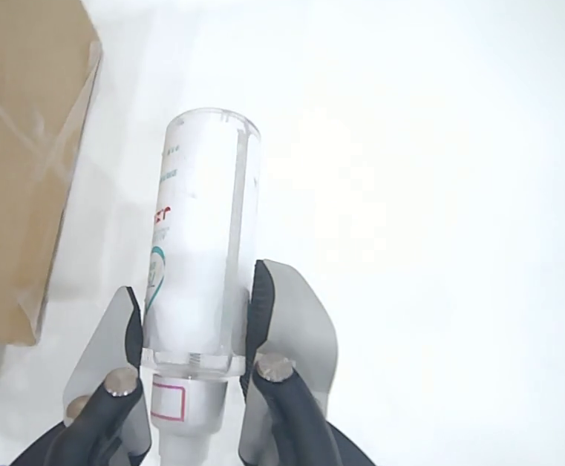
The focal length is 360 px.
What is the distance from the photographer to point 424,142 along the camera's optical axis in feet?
0.85

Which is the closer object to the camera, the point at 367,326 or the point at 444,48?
the point at 367,326

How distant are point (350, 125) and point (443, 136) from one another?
0.06m

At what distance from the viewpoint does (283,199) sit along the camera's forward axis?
0.24 meters

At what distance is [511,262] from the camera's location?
23.8cm

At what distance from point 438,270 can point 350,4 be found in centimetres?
20.6

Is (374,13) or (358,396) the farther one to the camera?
(374,13)

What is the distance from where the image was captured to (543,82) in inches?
11.03

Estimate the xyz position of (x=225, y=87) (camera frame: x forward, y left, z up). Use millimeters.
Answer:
(269, 43, 102)

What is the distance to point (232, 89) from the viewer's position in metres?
0.27

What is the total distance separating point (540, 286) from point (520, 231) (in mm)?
34

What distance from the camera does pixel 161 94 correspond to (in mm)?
266

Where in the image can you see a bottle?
(205, 194)

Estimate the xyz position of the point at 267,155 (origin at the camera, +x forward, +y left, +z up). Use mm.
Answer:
(253, 12, 48)

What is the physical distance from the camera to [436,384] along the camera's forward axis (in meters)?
0.21

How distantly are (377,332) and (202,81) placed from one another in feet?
0.69

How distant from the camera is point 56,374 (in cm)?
20.1
